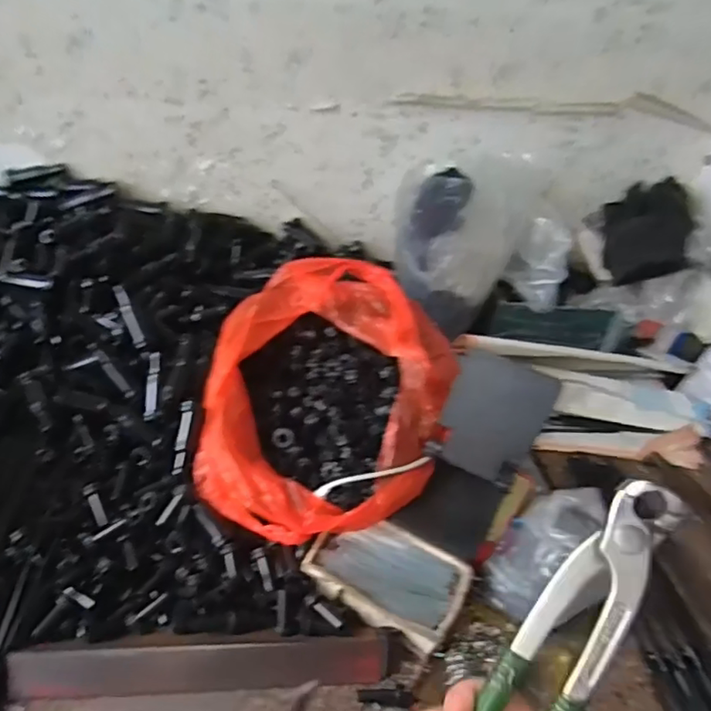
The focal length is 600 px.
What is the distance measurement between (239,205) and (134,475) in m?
0.388

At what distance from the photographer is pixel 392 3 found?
26.28 inches

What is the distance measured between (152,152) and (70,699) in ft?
1.915

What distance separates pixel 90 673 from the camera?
0.399 metres

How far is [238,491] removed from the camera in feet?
1.602

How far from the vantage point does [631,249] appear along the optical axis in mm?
763

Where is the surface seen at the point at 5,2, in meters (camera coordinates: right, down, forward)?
(-0.347, -0.335, 0.614)

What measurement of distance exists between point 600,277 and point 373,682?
1.783ft

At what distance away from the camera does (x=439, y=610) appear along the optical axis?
47.7 centimetres

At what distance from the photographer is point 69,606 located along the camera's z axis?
0.420 m

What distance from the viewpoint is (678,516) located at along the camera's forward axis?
25.1cm

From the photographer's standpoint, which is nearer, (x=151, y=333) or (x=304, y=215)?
(x=151, y=333)

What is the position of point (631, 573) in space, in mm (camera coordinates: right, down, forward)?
(113, 93, 252)

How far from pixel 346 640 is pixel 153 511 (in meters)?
0.197

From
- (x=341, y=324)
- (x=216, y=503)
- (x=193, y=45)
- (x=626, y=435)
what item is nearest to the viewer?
(x=216, y=503)

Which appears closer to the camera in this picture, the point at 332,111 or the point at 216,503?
the point at 216,503

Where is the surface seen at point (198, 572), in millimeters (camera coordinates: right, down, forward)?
(-135, 185, 467)

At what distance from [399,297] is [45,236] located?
403 millimetres

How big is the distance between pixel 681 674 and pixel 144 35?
0.772 meters

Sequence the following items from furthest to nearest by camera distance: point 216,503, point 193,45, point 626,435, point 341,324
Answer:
point 626,435 → point 193,45 → point 341,324 → point 216,503

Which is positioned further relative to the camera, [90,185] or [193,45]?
[90,185]

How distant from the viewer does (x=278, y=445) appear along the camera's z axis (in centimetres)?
55.0

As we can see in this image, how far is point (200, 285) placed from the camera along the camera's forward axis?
0.687 m
